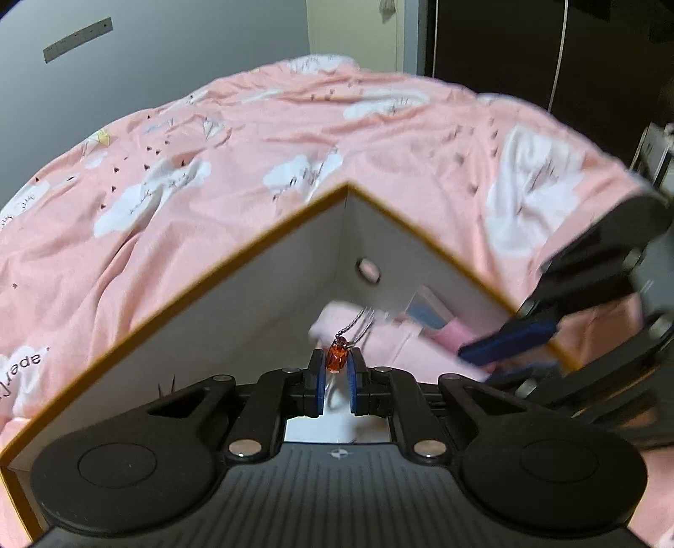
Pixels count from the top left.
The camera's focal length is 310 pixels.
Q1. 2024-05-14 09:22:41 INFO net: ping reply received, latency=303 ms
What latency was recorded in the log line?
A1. The recorded latency was 303 ms.

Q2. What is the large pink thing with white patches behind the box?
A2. It is a piece of rumpled pink fabric with a white cloud-like print, like bedding.

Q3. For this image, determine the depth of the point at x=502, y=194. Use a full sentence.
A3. By my estimate, the point at x=502, y=194 is 279 millimeters from the camera.

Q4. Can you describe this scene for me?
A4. A black gripper holds a small orange-red item over an open box with pale inner walls and brown edges, which has a few pink and white things inside. The box is on rumpled pink fabric with a white print, and part of another dark mechanical gripper or arm shows at the right. A plain grey wall is in the background.

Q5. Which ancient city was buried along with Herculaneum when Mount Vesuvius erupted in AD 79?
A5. Pompeii

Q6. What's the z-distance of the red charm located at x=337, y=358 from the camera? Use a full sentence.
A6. By my estimate, the red charm located at x=337, y=358 is 142 millimeters from the camera.

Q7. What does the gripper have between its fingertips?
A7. It has a small, shiny orange-red object with a thin cord or chain attached.

